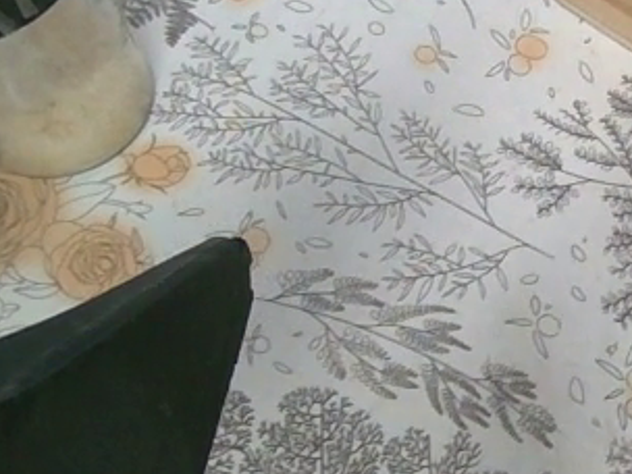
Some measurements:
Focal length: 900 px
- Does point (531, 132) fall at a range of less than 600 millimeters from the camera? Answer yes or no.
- Yes
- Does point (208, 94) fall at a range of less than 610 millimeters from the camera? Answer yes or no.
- Yes
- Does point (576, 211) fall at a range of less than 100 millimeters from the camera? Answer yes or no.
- No
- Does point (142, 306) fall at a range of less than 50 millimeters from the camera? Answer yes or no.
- No
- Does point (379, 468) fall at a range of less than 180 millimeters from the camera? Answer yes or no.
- No
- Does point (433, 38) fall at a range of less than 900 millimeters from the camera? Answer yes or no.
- Yes
